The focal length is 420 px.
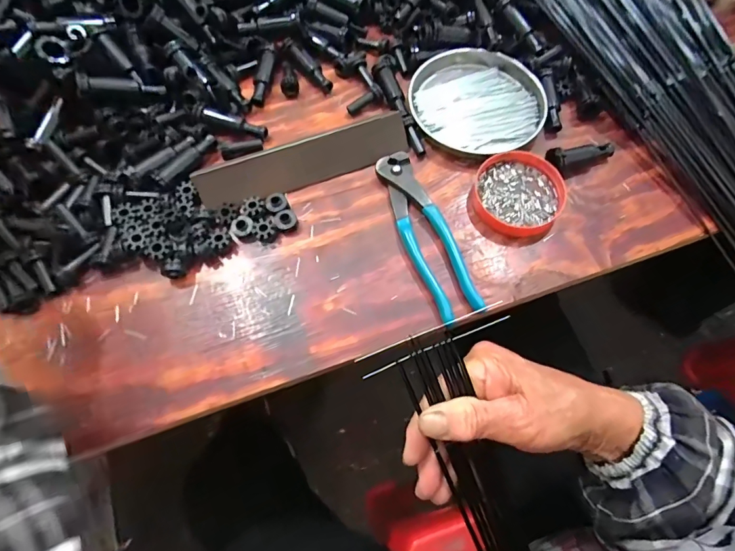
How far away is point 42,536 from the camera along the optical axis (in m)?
0.202

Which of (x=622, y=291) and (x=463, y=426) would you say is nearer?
(x=463, y=426)

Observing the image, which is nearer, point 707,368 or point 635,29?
point 635,29

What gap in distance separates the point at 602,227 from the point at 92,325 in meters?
0.435

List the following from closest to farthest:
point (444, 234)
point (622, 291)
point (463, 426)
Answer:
1. point (463, 426)
2. point (444, 234)
3. point (622, 291)

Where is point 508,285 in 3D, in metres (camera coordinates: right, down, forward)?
(0.120, 0.009, 0.342)

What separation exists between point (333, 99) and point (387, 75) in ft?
0.200

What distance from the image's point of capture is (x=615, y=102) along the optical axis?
15.53 inches

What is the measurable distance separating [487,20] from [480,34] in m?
0.017

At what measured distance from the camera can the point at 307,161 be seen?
0.465 metres

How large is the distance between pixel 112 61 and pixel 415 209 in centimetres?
31.1

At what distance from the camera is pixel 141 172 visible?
0.379m

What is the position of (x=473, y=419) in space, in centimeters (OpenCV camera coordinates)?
(6.4, 8.6, 24.3)

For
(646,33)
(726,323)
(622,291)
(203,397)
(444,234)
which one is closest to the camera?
(203,397)

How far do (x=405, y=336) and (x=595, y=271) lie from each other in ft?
0.568

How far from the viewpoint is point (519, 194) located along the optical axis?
0.375 meters

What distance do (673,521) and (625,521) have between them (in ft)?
0.089

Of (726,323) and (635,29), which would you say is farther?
(726,323)

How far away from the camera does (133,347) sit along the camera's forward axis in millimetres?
338

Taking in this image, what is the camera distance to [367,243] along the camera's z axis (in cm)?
36.4

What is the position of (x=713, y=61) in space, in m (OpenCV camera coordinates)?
(0.346, -0.214, 0.384)

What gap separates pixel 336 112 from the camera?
428mm

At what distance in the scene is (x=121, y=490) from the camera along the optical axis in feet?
3.293
